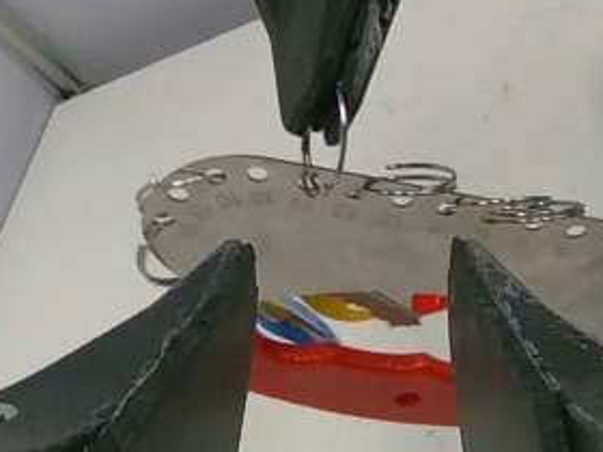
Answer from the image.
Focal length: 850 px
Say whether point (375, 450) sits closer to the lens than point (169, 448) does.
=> No
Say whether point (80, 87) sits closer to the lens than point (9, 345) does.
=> No
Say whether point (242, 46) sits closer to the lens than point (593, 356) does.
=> No
